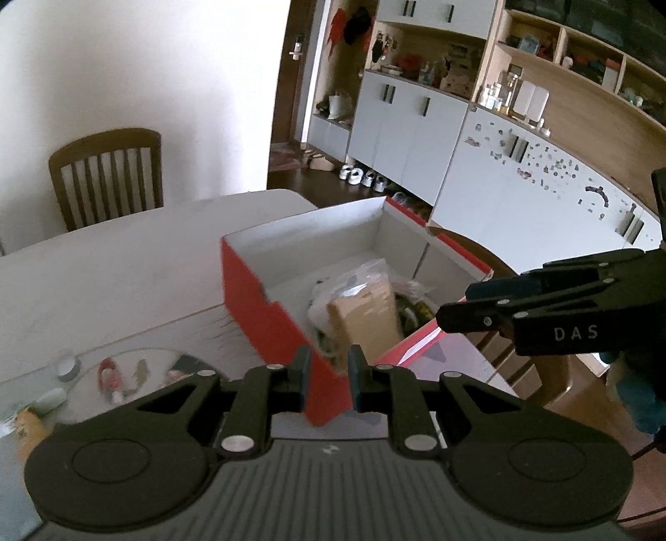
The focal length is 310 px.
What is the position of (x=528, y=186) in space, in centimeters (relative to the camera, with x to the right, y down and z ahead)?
(109.5, -50.4, 139.3)

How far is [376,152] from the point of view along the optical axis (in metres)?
2.185

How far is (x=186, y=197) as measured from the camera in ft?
3.774

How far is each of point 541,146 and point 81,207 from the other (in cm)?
208.4

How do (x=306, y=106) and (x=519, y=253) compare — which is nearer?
(x=519, y=253)

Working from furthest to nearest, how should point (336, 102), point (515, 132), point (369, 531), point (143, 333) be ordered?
point (336, 102)
point (515, 132)
point (143, 333)
point (369, 531)

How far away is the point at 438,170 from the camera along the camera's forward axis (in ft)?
5.993

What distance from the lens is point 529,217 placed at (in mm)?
1449

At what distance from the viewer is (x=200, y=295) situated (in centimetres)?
38.3

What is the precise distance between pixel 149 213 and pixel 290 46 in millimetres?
2569

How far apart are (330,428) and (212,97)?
3.691 ft

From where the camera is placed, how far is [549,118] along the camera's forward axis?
133.4 centimetres

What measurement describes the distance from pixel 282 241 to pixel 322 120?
8.365 feet

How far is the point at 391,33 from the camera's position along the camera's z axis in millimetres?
1823

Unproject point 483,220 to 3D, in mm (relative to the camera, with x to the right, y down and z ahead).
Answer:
(941, -354, 1699)

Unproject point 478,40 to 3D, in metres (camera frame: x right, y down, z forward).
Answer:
(0.916, -1.444, 1.322)

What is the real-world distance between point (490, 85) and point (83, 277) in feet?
6.715

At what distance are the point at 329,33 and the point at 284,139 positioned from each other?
1132 millimetres

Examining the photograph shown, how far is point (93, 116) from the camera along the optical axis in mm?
717

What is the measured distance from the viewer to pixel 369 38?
183.6 centimetres

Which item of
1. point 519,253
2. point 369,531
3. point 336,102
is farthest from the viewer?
point 336,102

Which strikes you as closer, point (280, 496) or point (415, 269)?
point (280, 496)

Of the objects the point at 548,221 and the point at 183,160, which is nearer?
the point at 183,160
